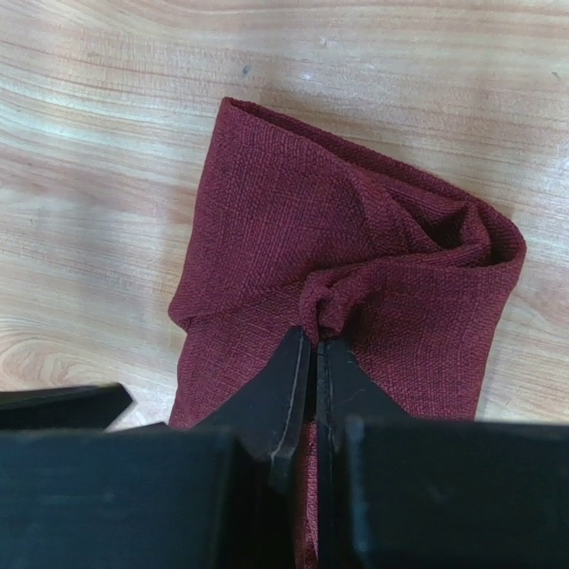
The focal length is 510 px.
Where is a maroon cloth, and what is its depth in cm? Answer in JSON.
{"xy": [344, 246], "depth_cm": 14.7}
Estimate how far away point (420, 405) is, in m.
0.150
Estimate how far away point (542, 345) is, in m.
0.156
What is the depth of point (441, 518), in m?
0.031
